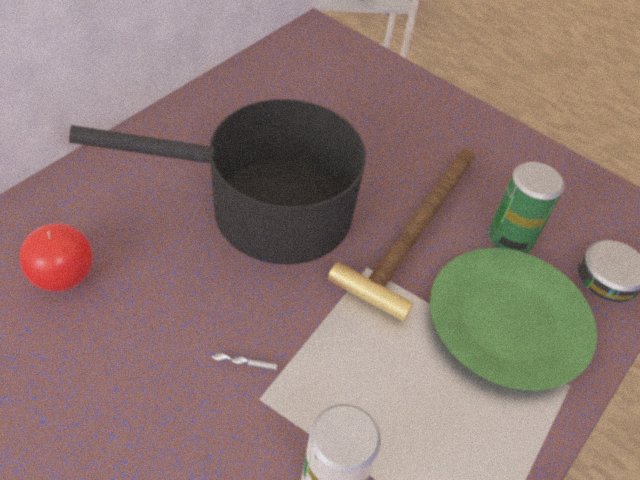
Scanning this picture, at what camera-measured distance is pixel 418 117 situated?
1.113 metres

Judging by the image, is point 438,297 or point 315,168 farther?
point 315,168

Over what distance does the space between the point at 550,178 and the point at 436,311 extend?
0.225 m

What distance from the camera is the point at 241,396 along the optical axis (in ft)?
2.550

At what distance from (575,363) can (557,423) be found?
0.080m

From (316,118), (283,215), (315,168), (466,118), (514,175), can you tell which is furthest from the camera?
(466,118)

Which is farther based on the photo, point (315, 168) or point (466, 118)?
point (466, 118)

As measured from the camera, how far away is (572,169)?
1.068 meters

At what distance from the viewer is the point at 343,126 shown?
0.925 metres

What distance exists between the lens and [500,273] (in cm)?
91.3

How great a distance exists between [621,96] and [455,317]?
1805 mm

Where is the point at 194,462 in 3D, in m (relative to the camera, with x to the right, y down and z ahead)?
(-0.133, 0.236, 0.725)

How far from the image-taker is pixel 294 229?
0.843 m

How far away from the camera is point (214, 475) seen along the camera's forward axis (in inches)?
28.27

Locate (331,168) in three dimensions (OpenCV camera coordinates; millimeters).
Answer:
(17, -104, 993)

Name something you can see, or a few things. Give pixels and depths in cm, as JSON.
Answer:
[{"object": "can", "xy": [342, 444], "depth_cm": 62.4}, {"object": "pot", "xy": [270, 171], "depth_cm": 100.0}]

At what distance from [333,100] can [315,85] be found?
4.6 cm

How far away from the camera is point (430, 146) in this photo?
1.072 meters
